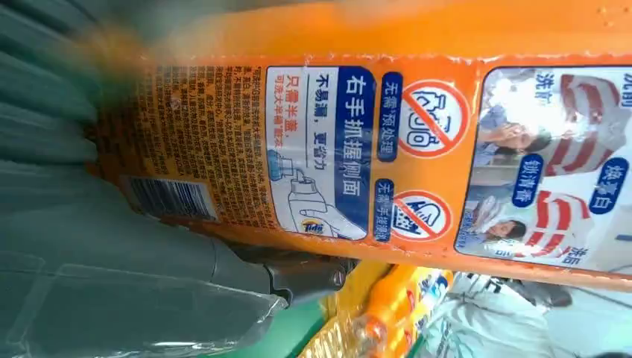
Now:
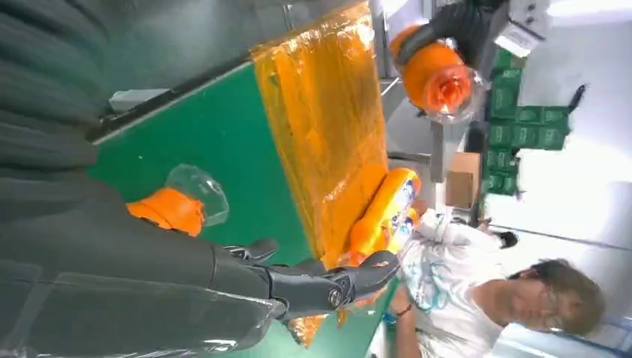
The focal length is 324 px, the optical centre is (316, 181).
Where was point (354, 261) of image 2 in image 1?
[369, 328]
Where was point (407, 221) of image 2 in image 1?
[440, 281]
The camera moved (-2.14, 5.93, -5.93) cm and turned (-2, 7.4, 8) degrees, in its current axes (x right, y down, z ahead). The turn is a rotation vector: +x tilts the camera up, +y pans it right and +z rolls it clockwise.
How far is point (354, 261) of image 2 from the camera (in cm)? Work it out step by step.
Match in image 1: (369, 328)
Lens distortion: small
With the camera's turn undone = (369, 328) rotated by (2, -7.4, -8) degrees = (345, 307)
Disparity in y = 307 − 261 = 46 px
Pixels from centre = 307 − 181 = 126 px
Depth = (focal length × move down − pixels from centre × move ahead) ÷ disparity = (324 × 5.93 − 126 × (-5.93)) ÷ 46 = (1921.32 − (-747.18)) ÷ 46 = 2668.5 ÷ 46 = 58.0 cm
